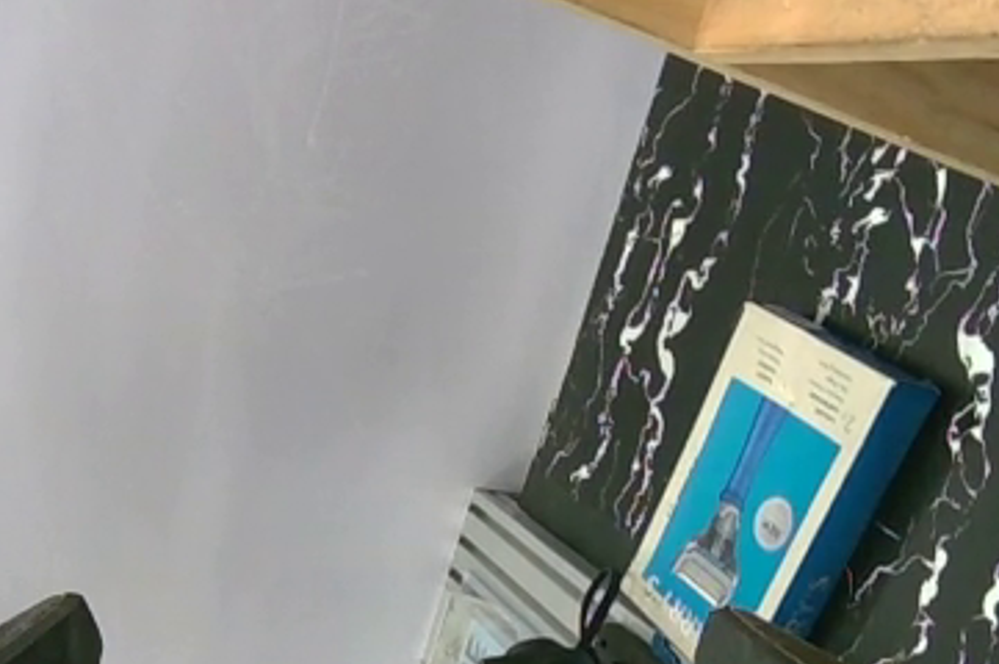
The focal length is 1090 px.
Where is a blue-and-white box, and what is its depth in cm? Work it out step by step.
Position in the image: (809, 424)
Opposite edges: (683, 660), (843, 347)
Size in the image = sqrt((843 - 683)^2 + (660 - 347)^2) = 352 px
Actual size: about 19.3 cm
Depth = focal length * actual size / size in the image = 1090 * 19.3 / 352 = 59.8 cm
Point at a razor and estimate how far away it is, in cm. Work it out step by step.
Position in the image: (709, 560)
Opposite edges: (700, 592), (765, 398)
Size in the image = sqrt((765 - 700)^2 + (592 - 398)^2) = 205 px
Actual size: about 11.3 cm
Depth = focal length * actual size / size in the image = 1090 * 11.3 / 205 = 60.1 cm
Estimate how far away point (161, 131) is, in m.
0.698
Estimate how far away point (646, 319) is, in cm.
73.2
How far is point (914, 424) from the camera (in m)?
0.523
